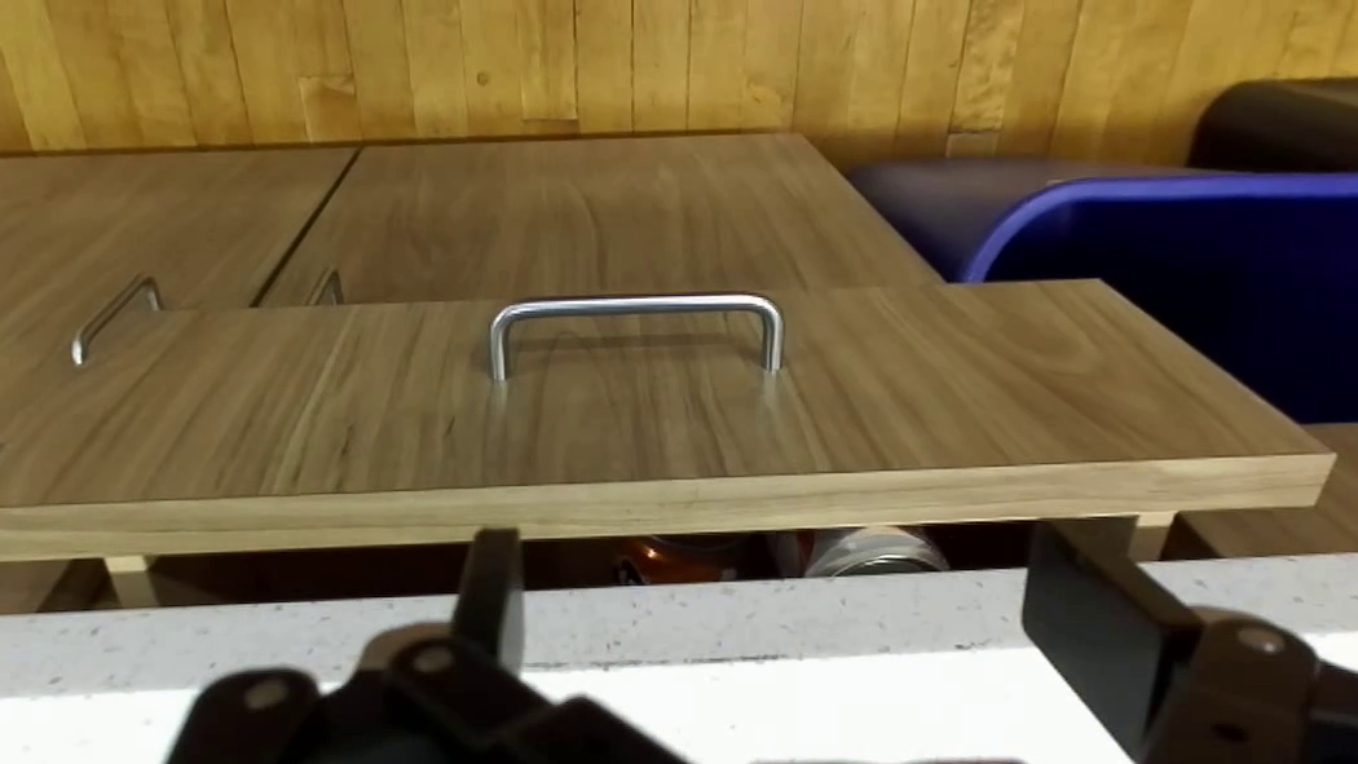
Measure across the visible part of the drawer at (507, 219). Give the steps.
Actual size ≈ 42.7 cm
Edge pixels: (310, 227), (869, 207)
Apparent size = sqrt((869 - 310)^2 + (227 - 207)^2) = 559 px
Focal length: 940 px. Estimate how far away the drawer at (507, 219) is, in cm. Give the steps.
Distance from the camera = focal length * actual size / apparent size = 940 * 42.7 / 559 = 71.8 cm
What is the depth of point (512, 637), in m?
0.134
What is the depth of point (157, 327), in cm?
39.4
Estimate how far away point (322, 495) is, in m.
0.287
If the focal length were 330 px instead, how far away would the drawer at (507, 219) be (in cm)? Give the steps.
Distance from the camera = focal length * actual size / apparent size = 330 * 42.7 / 559 = 25.2 cm
